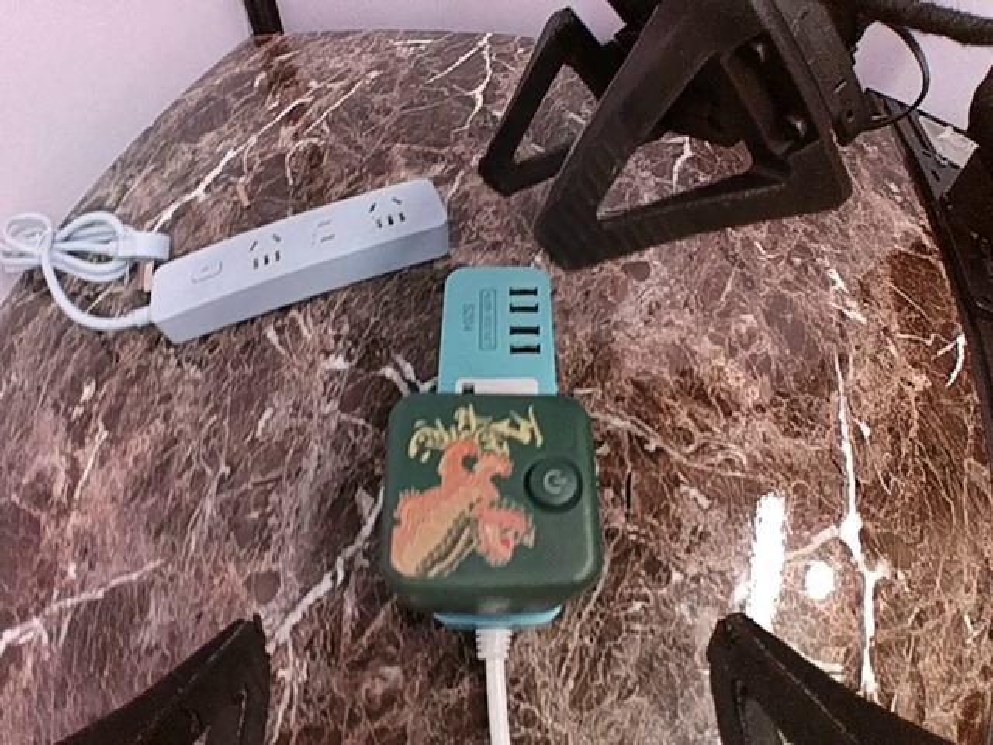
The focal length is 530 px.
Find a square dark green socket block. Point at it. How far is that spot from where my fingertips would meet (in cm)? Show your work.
Where the fingertips would meet: pixel (495, 656), depth ≈ 9.2 cm
Square dark green socket block: pixel (491, 508), depth ≈ 13.0 cm
Forward = object depth - fingertip depth = 13.0 - 9.2 = 3.8 cm
Right of the fingertips ≈ 0.0 cm
Down from the fingertips ≈ -2.1 cm
Distance = sqrt(forward^2 + right^2 + down^2) = sqrt(3.8^2 + 0.0^2 + (-2.1)^2) = 4.3 cm
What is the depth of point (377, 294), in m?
0.284
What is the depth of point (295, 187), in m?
0.337
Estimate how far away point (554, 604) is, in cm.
12.9
